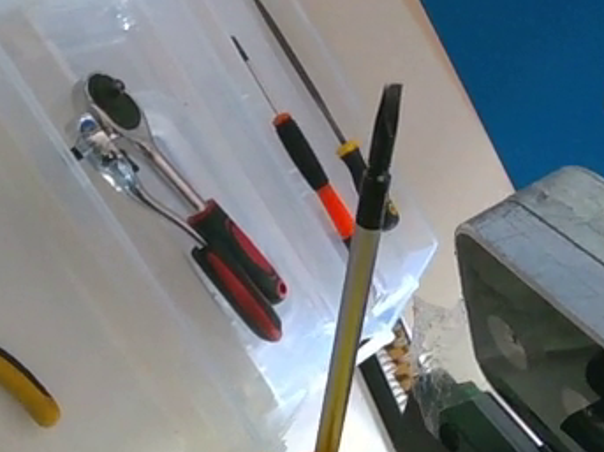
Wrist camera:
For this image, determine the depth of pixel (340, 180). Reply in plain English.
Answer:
About 41.8 centimetres from the camera.
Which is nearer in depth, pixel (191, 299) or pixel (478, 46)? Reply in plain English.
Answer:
The nearer one is pixel (191, 299).
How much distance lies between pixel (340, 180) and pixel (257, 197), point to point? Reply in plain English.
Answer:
The distance is about 6.6 centimetres.
